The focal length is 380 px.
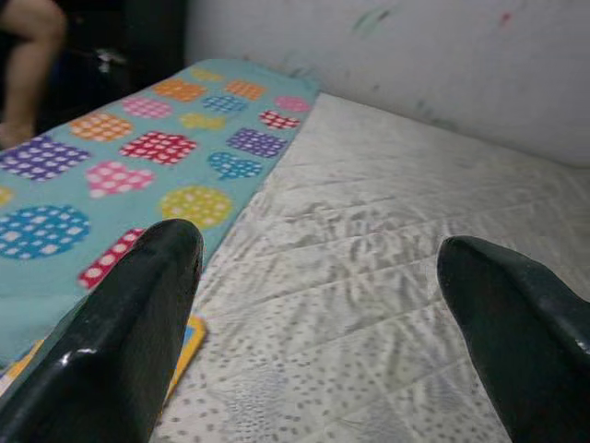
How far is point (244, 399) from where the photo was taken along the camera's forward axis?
1.439 ft

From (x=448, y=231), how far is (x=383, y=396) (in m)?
0.463

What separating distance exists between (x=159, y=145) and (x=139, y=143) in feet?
0.136

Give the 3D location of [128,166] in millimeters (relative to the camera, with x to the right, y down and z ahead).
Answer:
(-343, -115, 768)

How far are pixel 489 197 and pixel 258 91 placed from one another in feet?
2.590

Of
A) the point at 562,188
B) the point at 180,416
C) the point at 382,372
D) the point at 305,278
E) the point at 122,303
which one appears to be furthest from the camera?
the point at 562,188

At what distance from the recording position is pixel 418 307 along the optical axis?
0.619 m

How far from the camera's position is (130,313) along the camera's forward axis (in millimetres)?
61

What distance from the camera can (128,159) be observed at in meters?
0.789

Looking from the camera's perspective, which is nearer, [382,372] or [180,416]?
[180,416]

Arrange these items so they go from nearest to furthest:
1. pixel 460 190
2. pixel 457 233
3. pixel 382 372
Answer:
pixel 382 372
pixel 457 233
pixel 460 190

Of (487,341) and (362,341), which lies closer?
(487,341)

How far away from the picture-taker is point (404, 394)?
1.593 feet

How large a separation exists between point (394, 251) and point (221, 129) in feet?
1.807

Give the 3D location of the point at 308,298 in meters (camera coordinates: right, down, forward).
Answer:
(0.019, 0.118, 0.585)

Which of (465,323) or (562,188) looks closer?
(465,323)

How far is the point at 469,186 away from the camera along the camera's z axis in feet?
3.437

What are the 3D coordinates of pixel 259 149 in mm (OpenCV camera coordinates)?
(-92, -182, 944)

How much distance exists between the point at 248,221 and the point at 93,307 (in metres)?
0.650

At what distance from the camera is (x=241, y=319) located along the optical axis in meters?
0.530

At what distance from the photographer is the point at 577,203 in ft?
3.722

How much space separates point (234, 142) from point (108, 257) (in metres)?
0.474

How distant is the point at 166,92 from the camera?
108.6 centimetres
